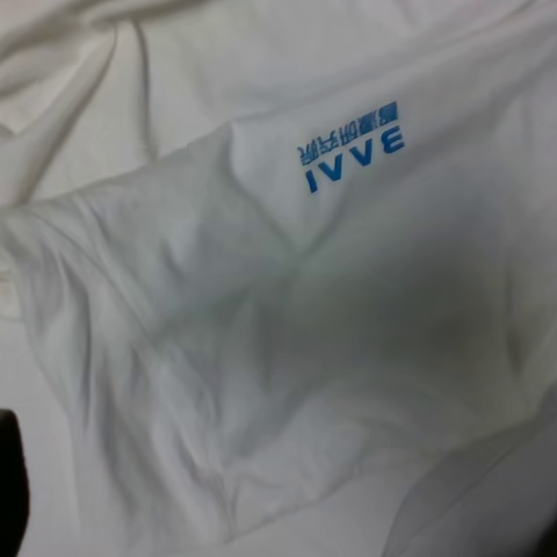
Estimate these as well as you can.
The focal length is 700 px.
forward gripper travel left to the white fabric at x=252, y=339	7 in
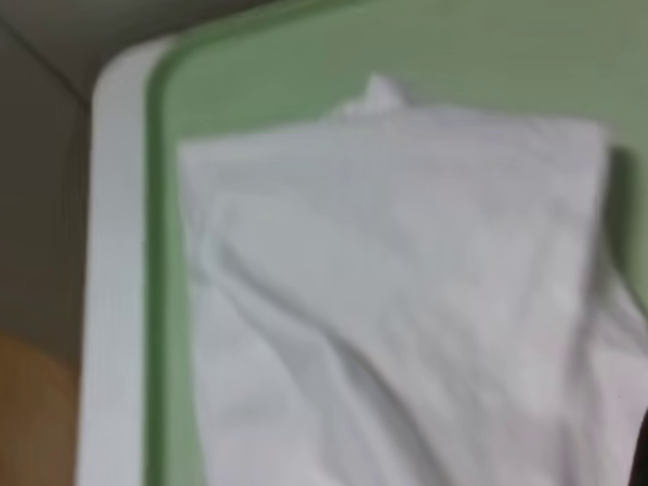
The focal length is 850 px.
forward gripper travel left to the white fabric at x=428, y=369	8 in
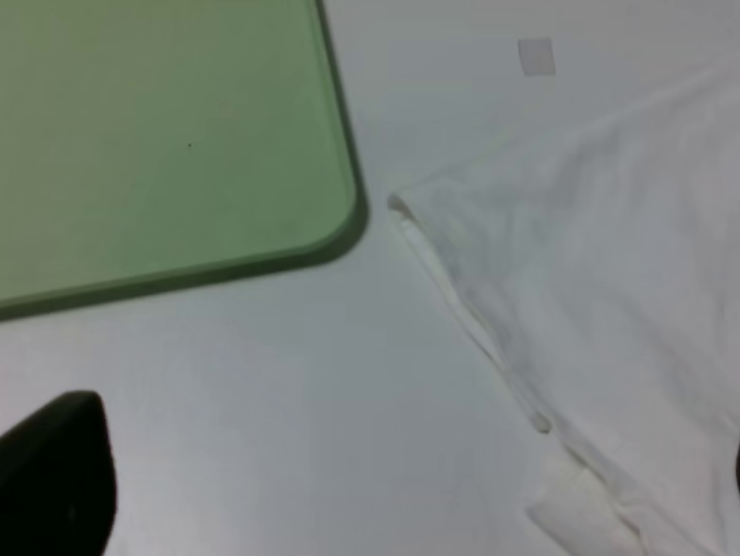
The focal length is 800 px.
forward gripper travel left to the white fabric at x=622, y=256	10 in
